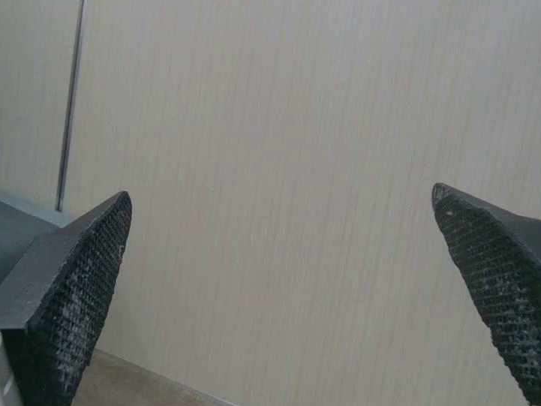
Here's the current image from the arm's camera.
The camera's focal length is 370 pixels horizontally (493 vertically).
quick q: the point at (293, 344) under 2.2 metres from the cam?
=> yes
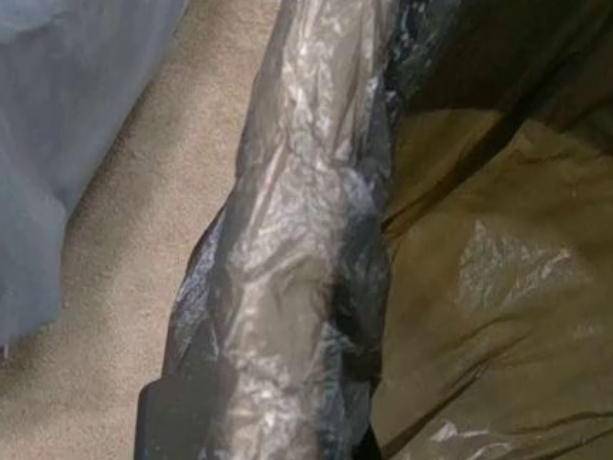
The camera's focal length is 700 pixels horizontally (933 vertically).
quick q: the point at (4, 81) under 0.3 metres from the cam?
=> no
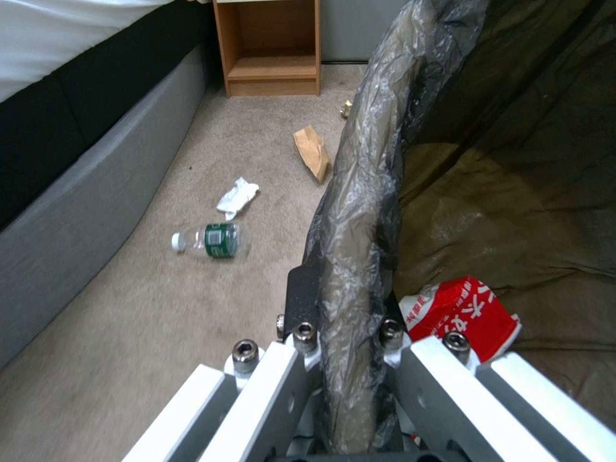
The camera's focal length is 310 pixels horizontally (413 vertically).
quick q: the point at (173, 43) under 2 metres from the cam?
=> yes
